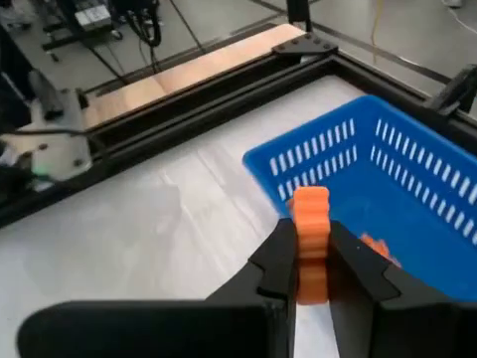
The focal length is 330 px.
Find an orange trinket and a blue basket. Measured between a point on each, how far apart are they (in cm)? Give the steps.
Orange trinket: pixel (309, 237), depth ≈ 9.8 cm
Blue basket: pixel (436, 215), depth ≈ 23.1 cm
Difference across the image ≈ 10.4 cm
Depth difference = 23.1 − 9.8 = 13.3 cm
Straight-line distance = √(difference across the image² + depth difference²) = √(10.4² + 13.3²) = 16.9 cm
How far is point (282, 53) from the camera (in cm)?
39.3
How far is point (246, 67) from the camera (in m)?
0.39
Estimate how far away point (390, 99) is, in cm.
31.8
